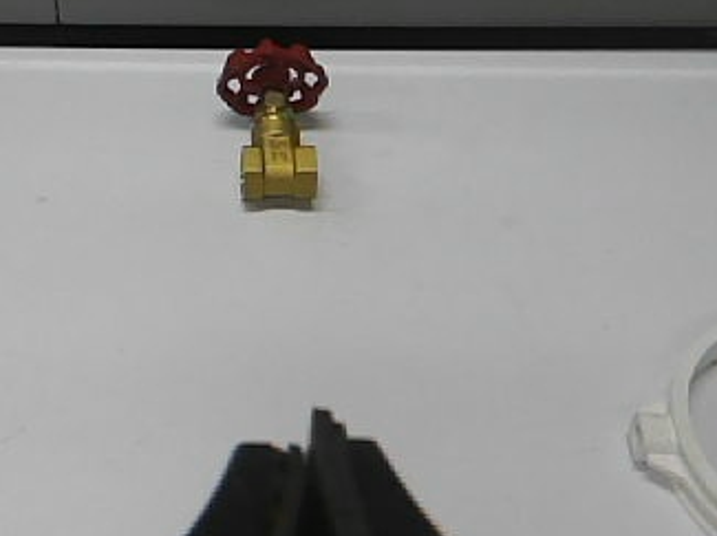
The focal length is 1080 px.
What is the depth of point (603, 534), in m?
0.382
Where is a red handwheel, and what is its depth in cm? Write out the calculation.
Location: (263, 69)
Endpoints: (218, 80), (324, 71)
Apparent size = √((324 − 218)² + (80 − 71)²) = 106 px
True size ≈ 5.1 cm
Distance from the camera = focal length × true size ÷ apparent size = 1080 × 5.1 ÷ 106 = 52.0 cm
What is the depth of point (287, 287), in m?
0.460
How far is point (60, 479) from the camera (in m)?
0.389
